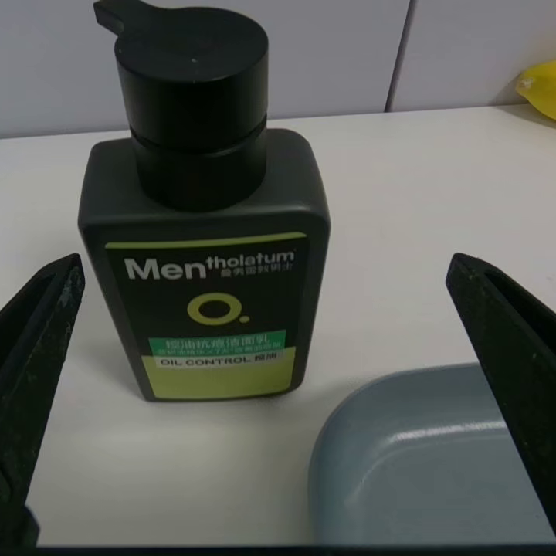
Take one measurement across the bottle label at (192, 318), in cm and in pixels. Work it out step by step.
True size ≈ 5.1 cm
Edge pixels: (129, 322), (299, 313)
Apparent size = √((299 - 129)² + (322 - 313)²) = 170 px
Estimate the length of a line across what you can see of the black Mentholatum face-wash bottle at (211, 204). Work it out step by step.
True size ≈ 6.1 cm
Edge pixels: (81, 195), (327, 213)
Apparent size = √((327 - 81)² + (213 - 195)²) = 247 px
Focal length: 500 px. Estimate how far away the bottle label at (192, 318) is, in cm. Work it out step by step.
Distance from the camera = focal length · true size / apparent size = 500 · 5.1 / 170 = 15.0 cm
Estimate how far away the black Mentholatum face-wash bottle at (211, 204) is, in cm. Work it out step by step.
Distance from the camera = focal length · true size / apparent size = 500 · 6.1 / 247 = 12.3 cm
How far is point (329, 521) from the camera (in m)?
0.15
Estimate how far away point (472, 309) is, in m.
0.11
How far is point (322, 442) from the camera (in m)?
0.16
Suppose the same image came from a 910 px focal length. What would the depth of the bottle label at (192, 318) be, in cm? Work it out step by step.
Distance from the camera = focal length · true size / apparent size = 910 · 5.1 / 170 = 27.3 cm
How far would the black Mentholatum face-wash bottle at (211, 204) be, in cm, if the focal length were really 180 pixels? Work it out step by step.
Distance from the camera = focal length · true size / apparent size = 180 · 6.1 / 247 = 4.4 cm
